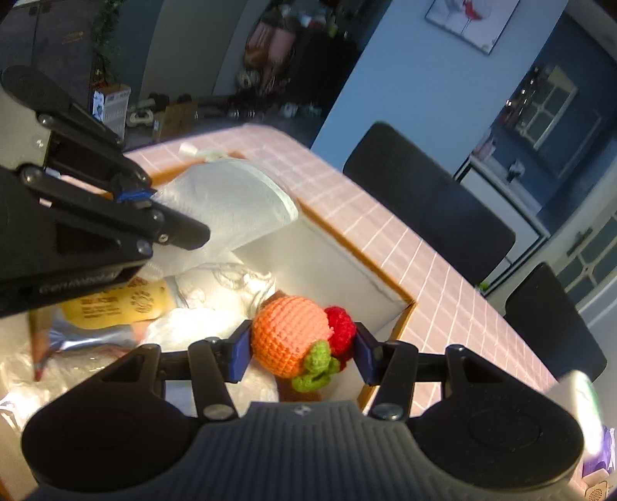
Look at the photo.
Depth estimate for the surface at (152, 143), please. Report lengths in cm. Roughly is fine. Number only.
153
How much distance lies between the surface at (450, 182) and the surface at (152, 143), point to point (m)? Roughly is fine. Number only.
1.71
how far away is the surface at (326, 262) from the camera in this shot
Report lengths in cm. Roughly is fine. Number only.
24
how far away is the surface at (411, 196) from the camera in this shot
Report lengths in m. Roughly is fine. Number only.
0.55
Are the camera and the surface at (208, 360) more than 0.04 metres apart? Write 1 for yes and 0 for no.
1
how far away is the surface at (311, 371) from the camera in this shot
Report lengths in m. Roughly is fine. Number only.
0.12
